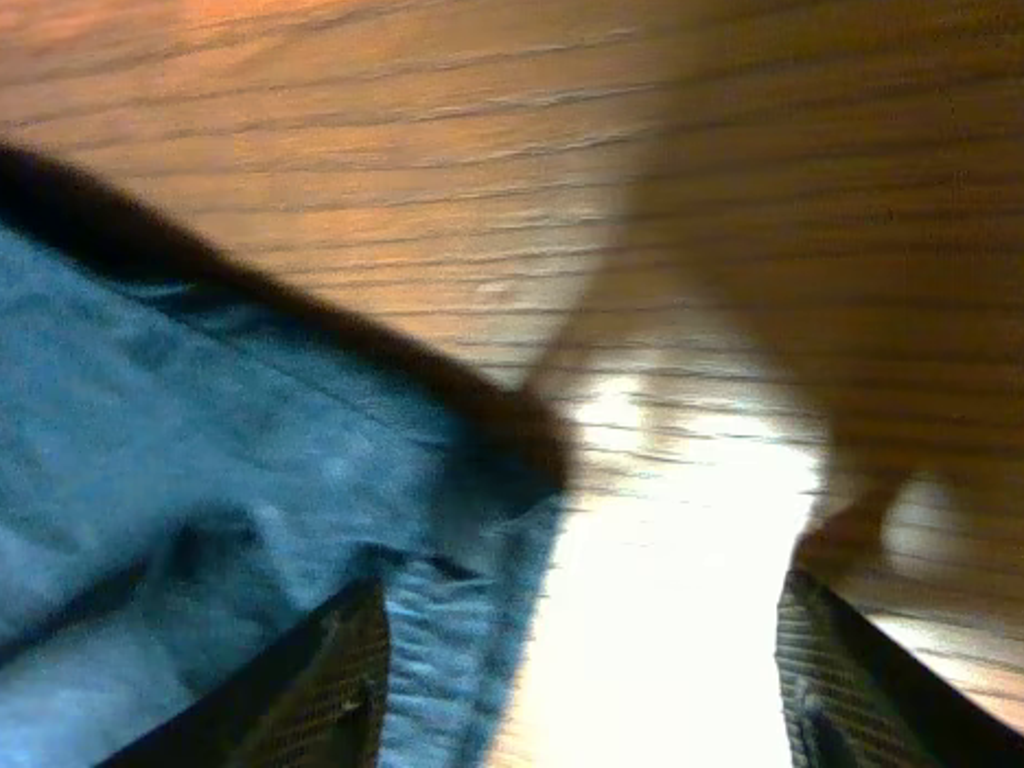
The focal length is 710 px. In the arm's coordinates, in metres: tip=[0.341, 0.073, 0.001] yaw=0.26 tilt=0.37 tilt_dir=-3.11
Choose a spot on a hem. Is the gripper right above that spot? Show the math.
Hem: at (103, 462)
Going straight down, the gripper lands at: (613, 566)
Error right in the image ≈ -0.104 m
Error up in the image ≈ 0.001 m
Image right, in the arm's axes = (cos(yaw), sin(yaw)) = (cos(0.26), sin(0.26)) = (0.966, 0.257)
Image up, in the arm's axes = (-sin(yaw), cos(yaw)) = (-0.257, 0.966)
Move = error right × image right + error up × image up = -0.104 × (0.966, 0.257) + 0.001 × (-0.257, 0.966) = (-0.101, -0.026) m
Target = tip + move = (0.341, 0.073) + (-0.101, -0.026) = (0.240, 0.047) m
Length of the move = √((-0.101)² + (-0.026)²) = 0.104 m
Lined up (within 0.02 m)? 0.104 ≥ 0.02, so no
